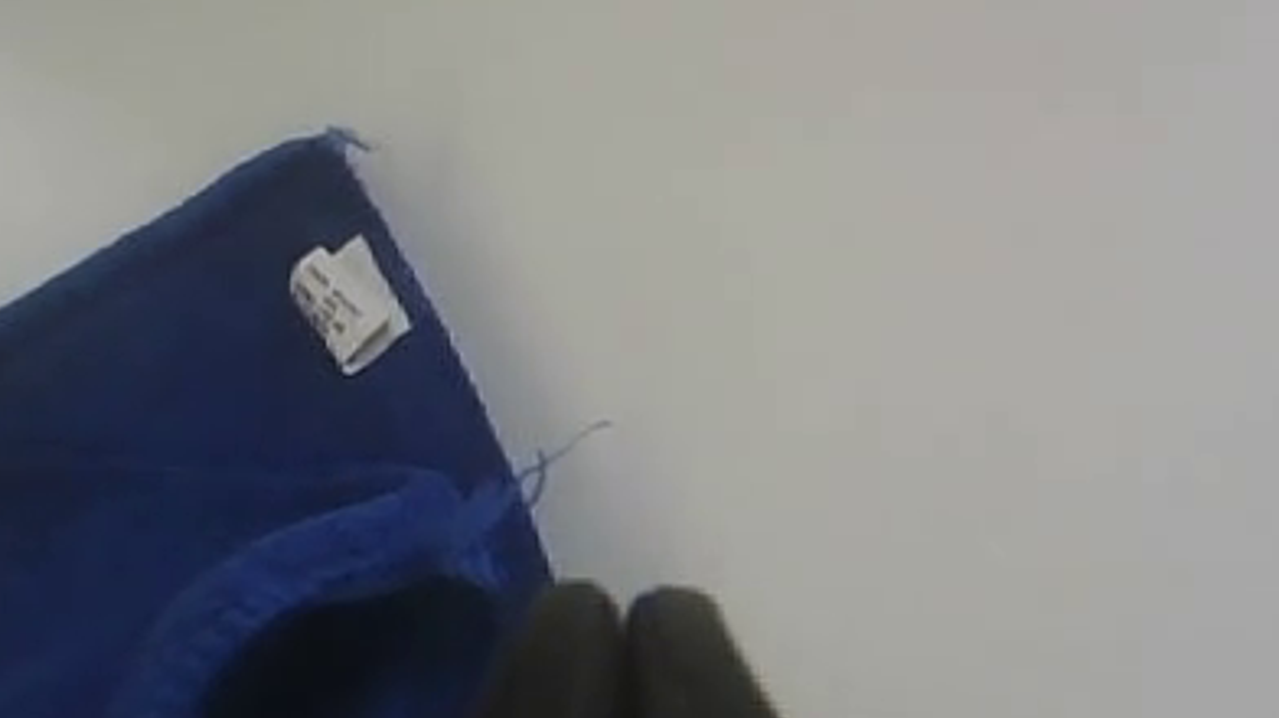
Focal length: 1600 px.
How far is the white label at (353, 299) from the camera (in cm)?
33.9
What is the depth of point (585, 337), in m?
0.341
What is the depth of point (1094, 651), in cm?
29.4
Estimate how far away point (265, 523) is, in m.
0.325
